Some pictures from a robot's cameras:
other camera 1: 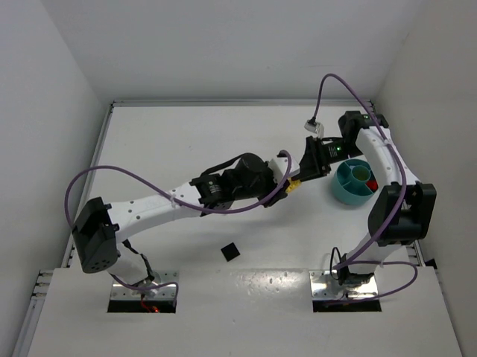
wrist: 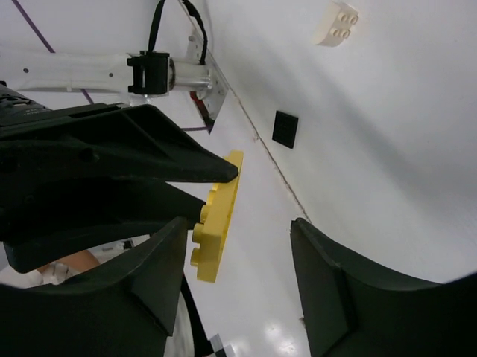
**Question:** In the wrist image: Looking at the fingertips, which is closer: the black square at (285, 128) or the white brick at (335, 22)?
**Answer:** the white brick

